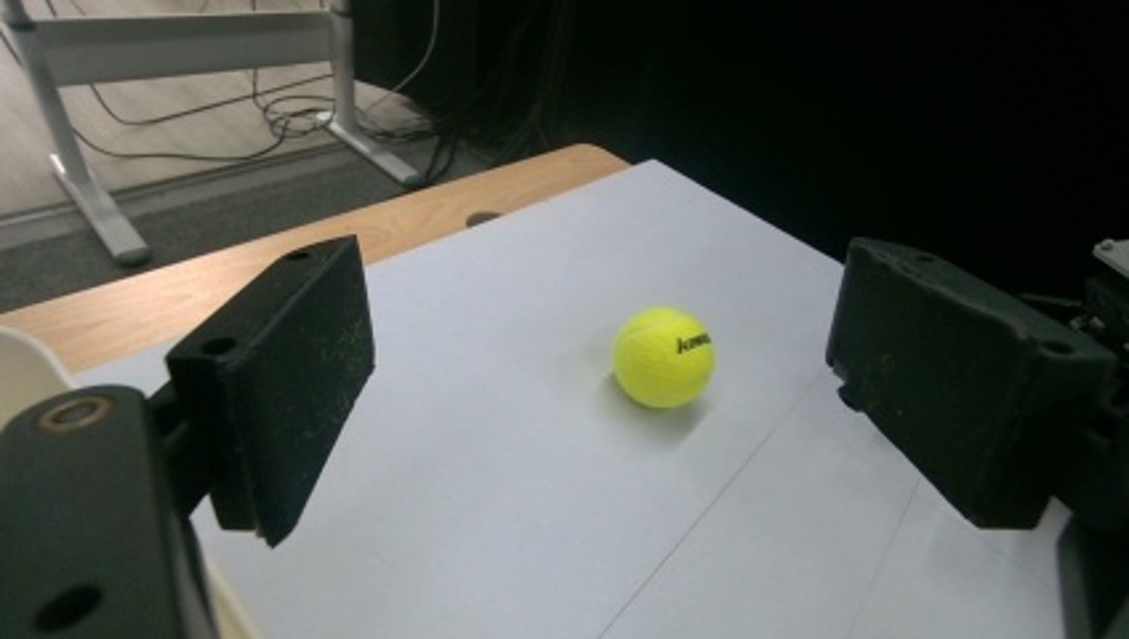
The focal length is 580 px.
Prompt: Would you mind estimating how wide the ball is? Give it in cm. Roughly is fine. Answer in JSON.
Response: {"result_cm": 7}

